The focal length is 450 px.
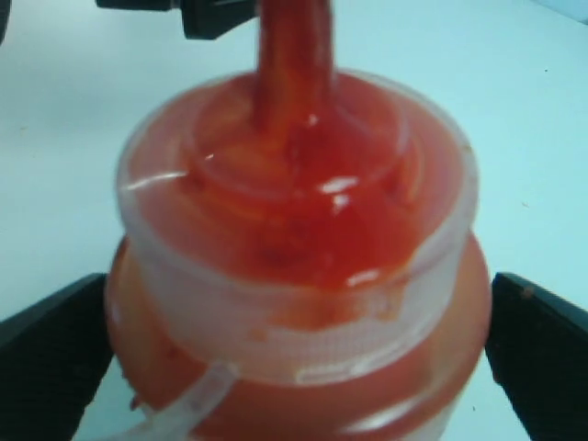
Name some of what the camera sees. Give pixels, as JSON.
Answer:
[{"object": "bottle", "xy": [294, 276]}]

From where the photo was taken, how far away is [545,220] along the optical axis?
28.8cm

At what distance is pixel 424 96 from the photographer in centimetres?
39.4

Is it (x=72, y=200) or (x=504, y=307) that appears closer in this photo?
(x=504, y=307)

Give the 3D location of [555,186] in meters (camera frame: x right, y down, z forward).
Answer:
(0.178, -0.010, 0.311)

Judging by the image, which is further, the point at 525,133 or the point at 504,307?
the point at 525,133

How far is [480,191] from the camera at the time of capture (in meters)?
0.307

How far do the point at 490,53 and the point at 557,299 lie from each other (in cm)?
41.2

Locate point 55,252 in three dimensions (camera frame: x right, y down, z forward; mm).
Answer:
(-139, 29, 267)

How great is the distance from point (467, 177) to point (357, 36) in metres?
0.231

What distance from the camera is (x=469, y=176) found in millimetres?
318

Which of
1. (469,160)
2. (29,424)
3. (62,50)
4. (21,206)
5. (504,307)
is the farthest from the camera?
(62,50)

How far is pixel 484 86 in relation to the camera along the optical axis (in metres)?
0.405

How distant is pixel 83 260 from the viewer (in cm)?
26.2

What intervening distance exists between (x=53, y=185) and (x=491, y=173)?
0.302 metres

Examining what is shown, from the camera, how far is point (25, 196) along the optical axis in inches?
11.82

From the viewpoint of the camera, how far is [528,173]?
1.053 ft

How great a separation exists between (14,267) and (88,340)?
18.9 centimetres
